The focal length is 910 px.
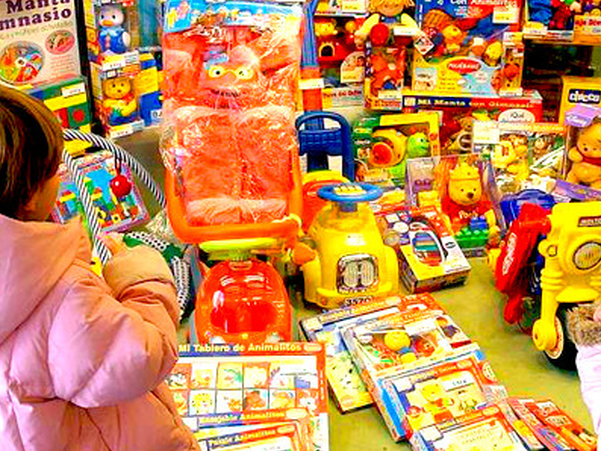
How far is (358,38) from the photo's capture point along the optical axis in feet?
11.1

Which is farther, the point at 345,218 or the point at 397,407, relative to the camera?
the point at 345,218

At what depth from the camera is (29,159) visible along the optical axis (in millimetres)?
1205

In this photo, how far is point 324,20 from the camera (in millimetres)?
3443

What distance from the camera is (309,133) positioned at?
10.2ft

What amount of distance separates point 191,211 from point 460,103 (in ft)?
4.54

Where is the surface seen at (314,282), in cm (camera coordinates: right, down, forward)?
(4, 18, 283)

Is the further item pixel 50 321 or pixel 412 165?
pixel 412 165

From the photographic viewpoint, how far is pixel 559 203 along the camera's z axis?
288 cm

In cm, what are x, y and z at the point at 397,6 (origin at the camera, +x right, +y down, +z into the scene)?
(35, -80, 334)

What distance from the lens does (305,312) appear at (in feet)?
9.41

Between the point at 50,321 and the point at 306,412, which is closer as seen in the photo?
the point at 50,321

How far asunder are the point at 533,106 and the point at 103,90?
1.61m

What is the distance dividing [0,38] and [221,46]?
69cm

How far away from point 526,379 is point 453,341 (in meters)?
0.24

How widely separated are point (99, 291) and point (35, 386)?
159mm

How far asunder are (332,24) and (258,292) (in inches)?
51.4

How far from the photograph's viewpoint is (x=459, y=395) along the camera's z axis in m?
2.37

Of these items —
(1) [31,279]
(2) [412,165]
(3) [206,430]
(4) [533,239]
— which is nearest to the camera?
(1) [31,279]

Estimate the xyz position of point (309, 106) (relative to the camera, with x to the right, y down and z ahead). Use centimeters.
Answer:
(3, -40, 311)

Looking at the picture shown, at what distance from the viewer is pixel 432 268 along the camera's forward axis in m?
2.98

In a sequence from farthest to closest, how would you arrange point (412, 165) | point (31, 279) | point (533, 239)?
1. point (412, 165)
2. point (533, 239)
3. point (31, 279)

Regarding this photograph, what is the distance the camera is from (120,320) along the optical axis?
50.9 inches
